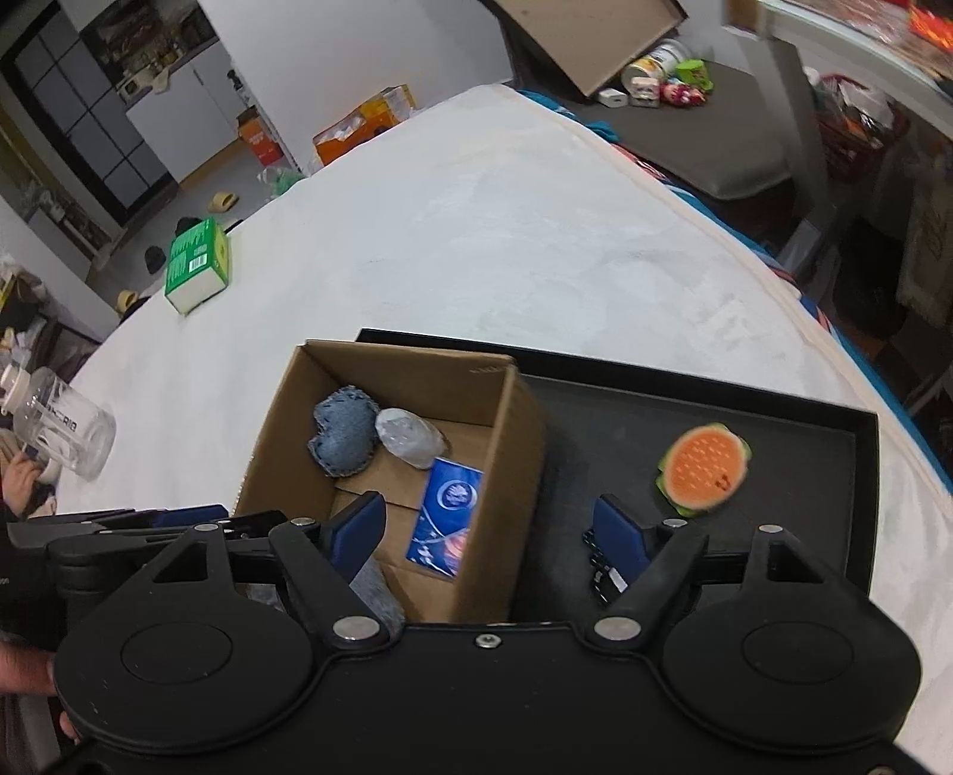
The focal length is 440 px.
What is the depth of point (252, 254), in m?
0.564
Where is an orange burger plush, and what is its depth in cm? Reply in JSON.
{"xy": [703, 468], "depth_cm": 24.5}
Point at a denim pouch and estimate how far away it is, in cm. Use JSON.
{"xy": [342, 438], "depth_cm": 29.7}
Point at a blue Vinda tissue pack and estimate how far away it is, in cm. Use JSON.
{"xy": [447, 515], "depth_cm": 26.8}
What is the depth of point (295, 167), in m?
1.365
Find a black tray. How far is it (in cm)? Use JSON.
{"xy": [774, 405], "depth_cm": 25.9}
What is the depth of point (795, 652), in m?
0.043
